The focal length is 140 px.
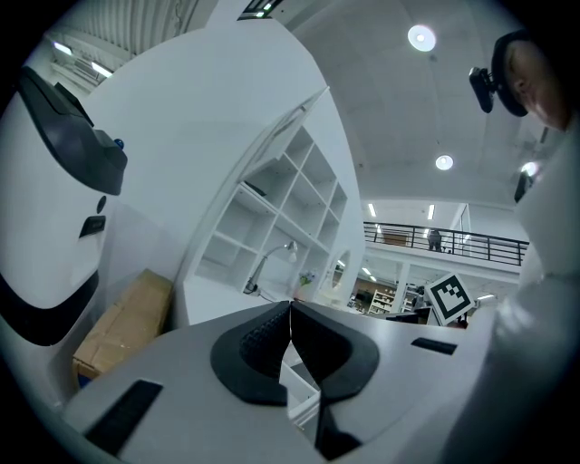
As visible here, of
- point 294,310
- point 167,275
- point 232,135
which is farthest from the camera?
point 232,135

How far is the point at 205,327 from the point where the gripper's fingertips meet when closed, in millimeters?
73

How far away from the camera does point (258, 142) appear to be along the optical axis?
75.1 centimetres

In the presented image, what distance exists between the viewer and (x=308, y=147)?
2.953 feet

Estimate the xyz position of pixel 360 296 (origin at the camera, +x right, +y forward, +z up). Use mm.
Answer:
(3957, 6614, -3475)

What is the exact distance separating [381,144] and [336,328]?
206.45 inches

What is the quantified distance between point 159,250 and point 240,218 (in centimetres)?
50.2

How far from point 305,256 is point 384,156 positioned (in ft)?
15.56

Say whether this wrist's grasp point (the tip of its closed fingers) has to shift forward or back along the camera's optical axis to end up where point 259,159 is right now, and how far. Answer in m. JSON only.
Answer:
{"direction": "forward", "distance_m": 0.379}

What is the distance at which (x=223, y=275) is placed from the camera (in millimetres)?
789

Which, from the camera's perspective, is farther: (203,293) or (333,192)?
(333,192)

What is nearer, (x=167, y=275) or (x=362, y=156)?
(x=167, y=275)

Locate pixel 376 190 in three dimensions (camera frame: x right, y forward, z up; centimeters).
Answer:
(342.6, 464.5, 165.1)

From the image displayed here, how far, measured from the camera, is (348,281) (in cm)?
219.8

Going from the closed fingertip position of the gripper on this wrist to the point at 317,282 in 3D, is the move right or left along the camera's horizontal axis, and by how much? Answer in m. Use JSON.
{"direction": "right", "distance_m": 0.243}

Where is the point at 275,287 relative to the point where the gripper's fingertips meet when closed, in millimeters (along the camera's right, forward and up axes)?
(-116, 1006, -409)

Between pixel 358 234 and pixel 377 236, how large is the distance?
8.933ft

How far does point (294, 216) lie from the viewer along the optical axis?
3.856 ft

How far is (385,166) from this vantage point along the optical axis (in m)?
3.99

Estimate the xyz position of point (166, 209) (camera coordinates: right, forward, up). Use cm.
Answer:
(-64.0, 58.0, 12.5)

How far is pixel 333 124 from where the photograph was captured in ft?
4.85

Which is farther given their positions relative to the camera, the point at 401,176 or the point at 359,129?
the point at 401,176

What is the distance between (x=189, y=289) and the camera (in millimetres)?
441

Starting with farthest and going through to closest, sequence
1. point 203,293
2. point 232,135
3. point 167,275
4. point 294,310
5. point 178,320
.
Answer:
point 232,135 > point 167,275 > point 203,293 > point 178,320 > point 294,310

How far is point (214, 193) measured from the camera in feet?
2.43

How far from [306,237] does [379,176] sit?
16.823 feet

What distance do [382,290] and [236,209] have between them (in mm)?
8155
